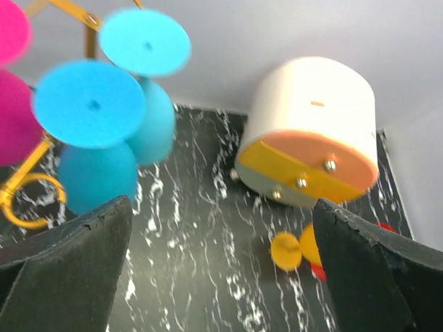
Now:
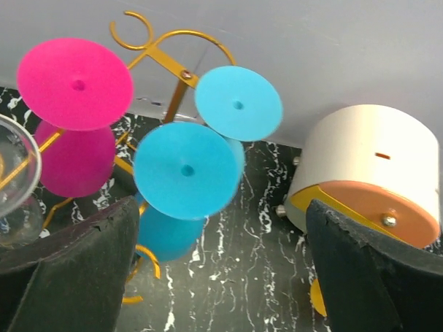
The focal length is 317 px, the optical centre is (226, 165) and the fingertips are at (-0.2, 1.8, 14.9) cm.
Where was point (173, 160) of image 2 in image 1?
[77, 96]
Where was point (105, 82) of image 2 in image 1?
out of view
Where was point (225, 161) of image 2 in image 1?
[133, 95]
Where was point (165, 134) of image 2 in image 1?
[68, 73]
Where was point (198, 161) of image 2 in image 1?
[104, 96]
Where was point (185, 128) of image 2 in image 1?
[89, 67]
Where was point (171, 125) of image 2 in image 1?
[74, 65]
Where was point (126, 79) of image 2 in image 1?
[21, 19]
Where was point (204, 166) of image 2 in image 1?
[111, 100]
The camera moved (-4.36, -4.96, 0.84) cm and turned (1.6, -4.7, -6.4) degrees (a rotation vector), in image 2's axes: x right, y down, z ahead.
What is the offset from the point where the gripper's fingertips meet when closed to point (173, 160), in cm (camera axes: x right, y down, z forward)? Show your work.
In image 1: (77, 96)
Lens distortion: small
Corrected for the turn = (77, 96) rotated by (-1.6, 4.7, 6.4) degrees = (116, 93)
Parallax in y = 93 - 160 = -67 px
Pixels from centre = 93 - 165 = -72 px
Depth = (focal length * move down - pixels from centre * move ahead) / parallax = (317 * (-4.96) - (-72) * 0.84) / (-67) = (-1572.32 - (-60.48)) / (-67) = -1511.84 / (-67) = 22.6 cm
Right of the camera = (x - centre x) * depth / focal length = (173 - 226) * 22.6 / 317 = -3.8 cm
Down from the camera = (y - centre y) * depth / focal length = (160 - 165) * 22.6 / 317 = -0.4 cm
Offset = (right, down, depth) - fingertips = (-3.8, -0.4, 22.6) - (-0.2, 1.8, 14.9) = (-3.6, -2.2, 7.7) cm
Is that point where the fingertips would close? no
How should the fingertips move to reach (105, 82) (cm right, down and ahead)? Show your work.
In image 1: out of view, so can't triangulate
Depth by eye ~ 22.5 cm
Right of the camera = (x - centre x) * depth / focal length = (105 - 226) * 22.5 / 317 = -8.6 cm
Down from the camera = (y - centre y) * depth / focal length = (82 - 165) * 22.5 / 317 = -5.9 cm
Offset = (right, down, depth) - fingertips = (-8.6, -5.9, 22.5) - (-0.2, 1.8, 14.9) = (-8.4, -7.7, 7.6) cm
Is that point where the fingertips would close? no
